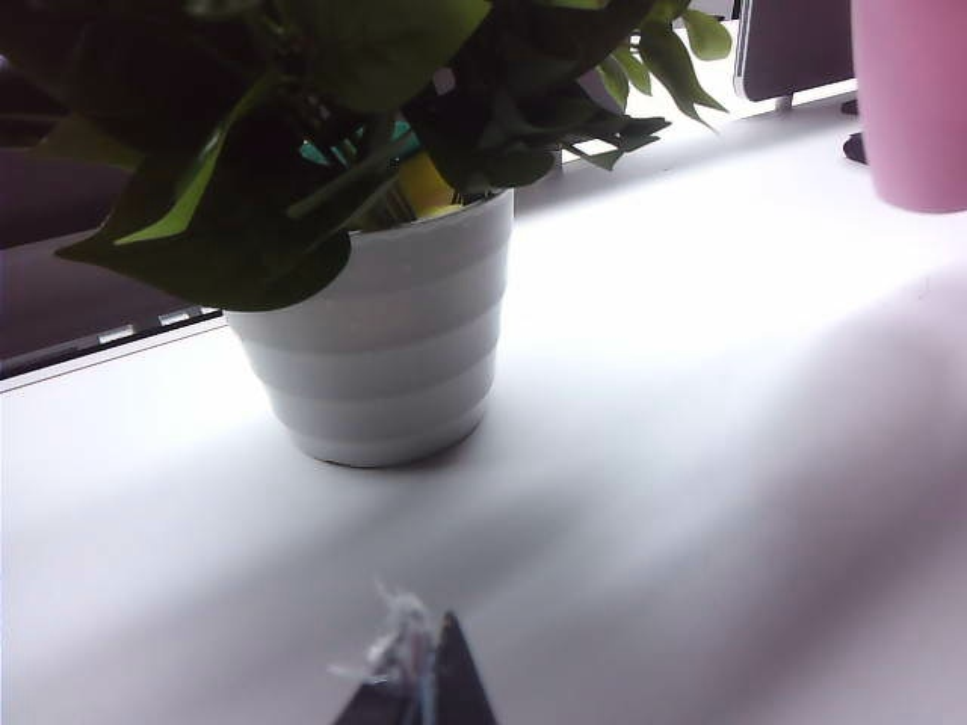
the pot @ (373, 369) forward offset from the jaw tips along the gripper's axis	0.198 m
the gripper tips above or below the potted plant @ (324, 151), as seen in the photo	below
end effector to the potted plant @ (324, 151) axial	0.163 m
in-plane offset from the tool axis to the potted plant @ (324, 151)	left: 0.048 m; up: 0.031 m
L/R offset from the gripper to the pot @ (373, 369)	left: 0.047 m
